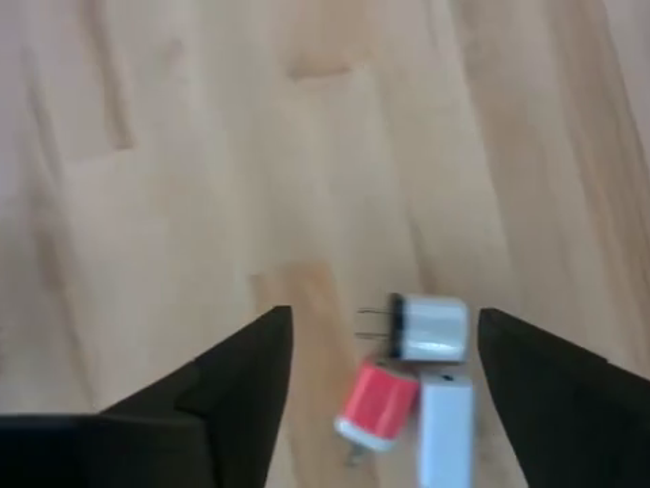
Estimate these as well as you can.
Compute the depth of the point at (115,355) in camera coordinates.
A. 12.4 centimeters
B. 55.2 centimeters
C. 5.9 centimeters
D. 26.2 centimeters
D

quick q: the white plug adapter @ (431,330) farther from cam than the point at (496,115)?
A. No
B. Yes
A

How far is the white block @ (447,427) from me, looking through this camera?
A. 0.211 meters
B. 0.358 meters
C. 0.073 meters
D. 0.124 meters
A

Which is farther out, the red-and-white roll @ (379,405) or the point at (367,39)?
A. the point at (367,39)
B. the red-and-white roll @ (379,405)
A

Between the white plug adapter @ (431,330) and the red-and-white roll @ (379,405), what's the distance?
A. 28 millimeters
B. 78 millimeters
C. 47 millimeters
C

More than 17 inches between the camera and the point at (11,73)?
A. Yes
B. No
B

